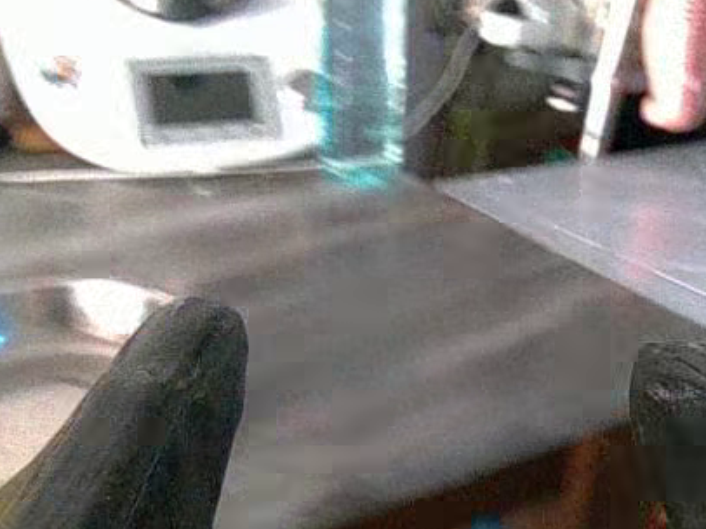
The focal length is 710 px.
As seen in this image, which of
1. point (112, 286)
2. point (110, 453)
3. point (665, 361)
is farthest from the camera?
point (112, 286)

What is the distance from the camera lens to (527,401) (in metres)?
0.316

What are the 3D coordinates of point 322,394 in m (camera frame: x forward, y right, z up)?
(0.323, -0.014, -0.060)

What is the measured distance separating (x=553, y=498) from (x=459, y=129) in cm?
61.2

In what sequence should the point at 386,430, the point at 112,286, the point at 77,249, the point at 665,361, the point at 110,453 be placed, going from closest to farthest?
the point at 110,453 → the point at 665,361 → the point at 386,430 → the point at 112,286 → the point at 77,249

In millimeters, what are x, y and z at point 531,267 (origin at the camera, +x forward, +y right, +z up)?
(453, 116, -1)

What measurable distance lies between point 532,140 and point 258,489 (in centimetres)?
64.0

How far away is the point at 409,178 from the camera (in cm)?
63.6

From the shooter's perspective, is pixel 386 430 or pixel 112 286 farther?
pixel 112 286

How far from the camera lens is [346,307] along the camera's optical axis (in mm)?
402

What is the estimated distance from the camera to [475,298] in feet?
1.345

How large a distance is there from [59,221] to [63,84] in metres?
0.130

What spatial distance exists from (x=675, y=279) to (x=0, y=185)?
540mm

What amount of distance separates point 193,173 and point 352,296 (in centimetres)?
26.8

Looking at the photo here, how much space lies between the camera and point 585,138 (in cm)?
72.4

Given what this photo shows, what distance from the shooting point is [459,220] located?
537 millimetres

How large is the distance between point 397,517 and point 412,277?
187 millimetres

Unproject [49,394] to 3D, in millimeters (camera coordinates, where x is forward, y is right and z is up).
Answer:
(311, -132, -57)

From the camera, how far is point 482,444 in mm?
292

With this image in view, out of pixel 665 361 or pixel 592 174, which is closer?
pixel 665 361

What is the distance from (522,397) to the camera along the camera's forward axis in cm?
31.9

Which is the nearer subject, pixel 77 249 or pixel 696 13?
pixel 77 249

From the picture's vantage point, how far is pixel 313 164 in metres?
0.647
